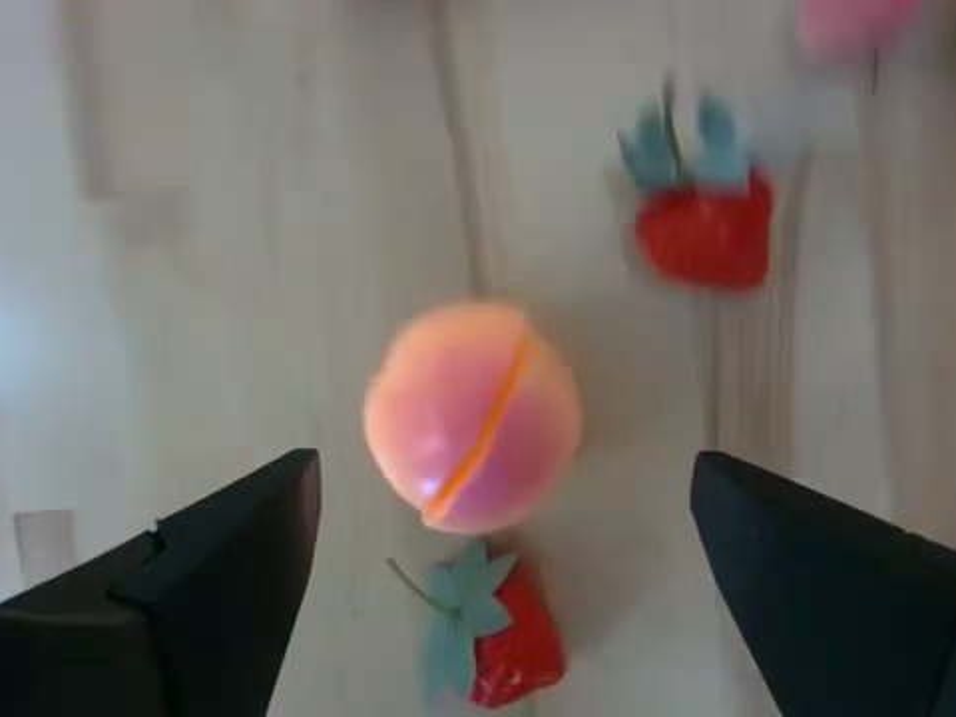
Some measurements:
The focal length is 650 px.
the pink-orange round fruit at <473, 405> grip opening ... 4.9 centimeters
